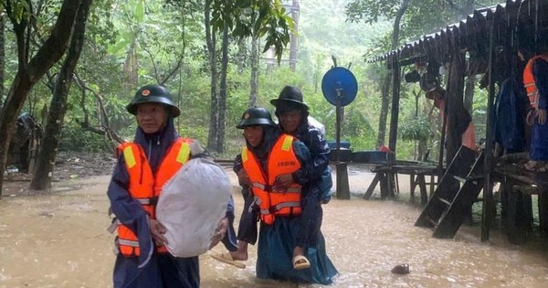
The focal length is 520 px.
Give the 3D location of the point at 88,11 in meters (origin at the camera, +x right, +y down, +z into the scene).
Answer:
(-2.97, -2.12, 8.34)

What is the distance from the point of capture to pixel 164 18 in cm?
2022

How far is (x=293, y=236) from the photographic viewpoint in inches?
172

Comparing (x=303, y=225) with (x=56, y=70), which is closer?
(x=303, y=225)

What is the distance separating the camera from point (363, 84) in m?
25.9

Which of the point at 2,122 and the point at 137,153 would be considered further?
the point at 2,122

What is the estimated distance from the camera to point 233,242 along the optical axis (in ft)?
10.2

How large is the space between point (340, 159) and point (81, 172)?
6.68 meters

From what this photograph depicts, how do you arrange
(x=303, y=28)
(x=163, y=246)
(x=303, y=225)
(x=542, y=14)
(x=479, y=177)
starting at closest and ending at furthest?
(x=163, y=246) → (x=303, y=225) → (x=542, y=14) → (x=479, y=177) → (x=303, y=28)

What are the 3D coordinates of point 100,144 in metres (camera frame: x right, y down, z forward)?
(-5.65, 0.03, 16.94)

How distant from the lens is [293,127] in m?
4.48

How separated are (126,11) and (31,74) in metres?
11.8

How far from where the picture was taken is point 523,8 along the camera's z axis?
533 centimetres

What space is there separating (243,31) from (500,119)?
393cm

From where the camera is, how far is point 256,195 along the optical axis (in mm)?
4488

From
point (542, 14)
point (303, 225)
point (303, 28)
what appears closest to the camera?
point (303, 225)

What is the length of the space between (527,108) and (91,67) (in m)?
11.9

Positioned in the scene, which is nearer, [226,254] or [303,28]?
[226,254]

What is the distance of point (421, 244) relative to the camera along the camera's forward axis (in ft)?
20.5

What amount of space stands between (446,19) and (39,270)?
14.4 metres

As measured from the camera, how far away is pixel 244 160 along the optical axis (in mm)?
4457

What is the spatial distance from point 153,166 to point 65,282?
2162 millimetres

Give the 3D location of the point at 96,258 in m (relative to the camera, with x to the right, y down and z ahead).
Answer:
(-1.76, 1.13, 5.17)
